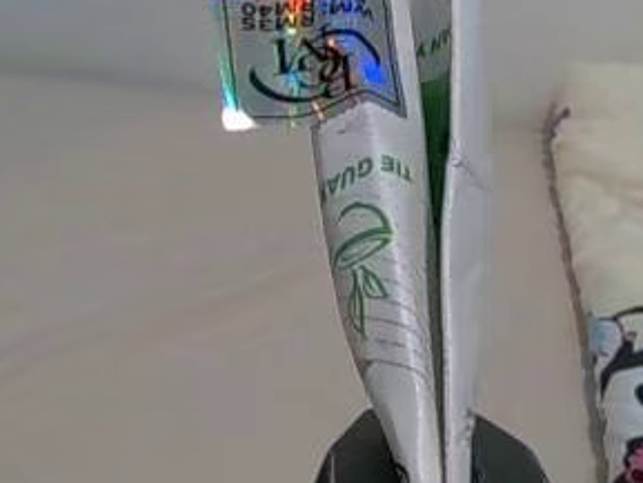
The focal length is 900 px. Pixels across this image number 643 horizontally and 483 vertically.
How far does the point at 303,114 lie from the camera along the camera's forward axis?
0.342 ft

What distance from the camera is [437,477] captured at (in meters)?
0.077

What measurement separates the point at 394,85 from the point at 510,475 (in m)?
0.048

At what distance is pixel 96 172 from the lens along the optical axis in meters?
0.828

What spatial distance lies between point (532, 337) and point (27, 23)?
618 mm

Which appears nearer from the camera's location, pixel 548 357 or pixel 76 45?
pixel 548 357

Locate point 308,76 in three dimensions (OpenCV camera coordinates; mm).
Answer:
(-1, -19, 107)

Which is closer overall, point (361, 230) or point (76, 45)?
point (361, 230)

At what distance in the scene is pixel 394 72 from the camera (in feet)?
0.358

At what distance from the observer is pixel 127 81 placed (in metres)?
0.972

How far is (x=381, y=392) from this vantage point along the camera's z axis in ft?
0.273

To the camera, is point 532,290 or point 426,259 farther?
point 532,290

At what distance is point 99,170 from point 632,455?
530mm

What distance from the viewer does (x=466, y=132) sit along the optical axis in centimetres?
10.6

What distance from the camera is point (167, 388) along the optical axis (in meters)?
0.596

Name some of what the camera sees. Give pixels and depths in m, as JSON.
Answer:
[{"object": "shiny sticker", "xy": [312, 38], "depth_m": 0.109}]

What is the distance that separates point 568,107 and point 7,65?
0.584m

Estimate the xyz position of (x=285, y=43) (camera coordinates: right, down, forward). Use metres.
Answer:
(-0.004, -0.023, 0.109)
